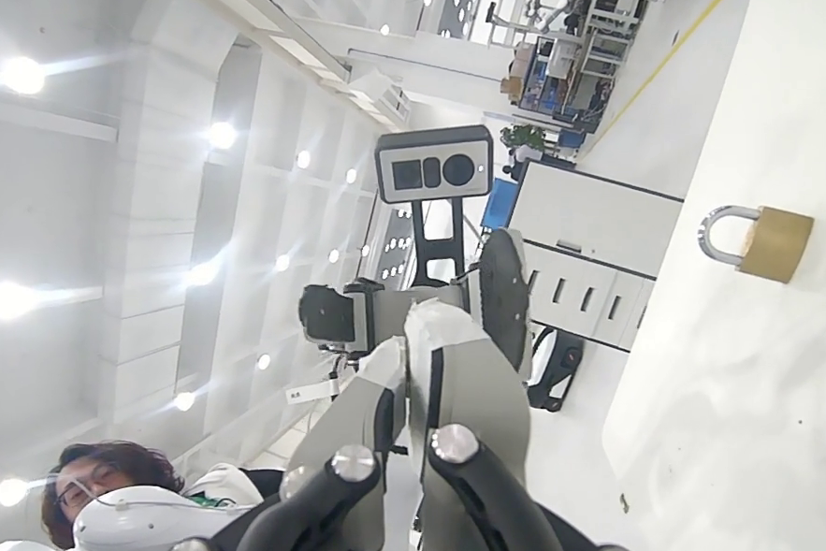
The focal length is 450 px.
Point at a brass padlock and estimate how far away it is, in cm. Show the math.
Pixel: (775, 243)
Endpoints: (744, 272), (760, 207)
Size in the image = sqrt((760 - 744)^2 + (272 - 207)^2) = 67 px
True size: about 4.3 cm
Distance from the camera = focal length * true size / size in the image = 450 * 4.3 / 67 = 28.9 cm
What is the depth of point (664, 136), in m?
3.068
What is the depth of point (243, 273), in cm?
504.1
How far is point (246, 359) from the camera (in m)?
5.616
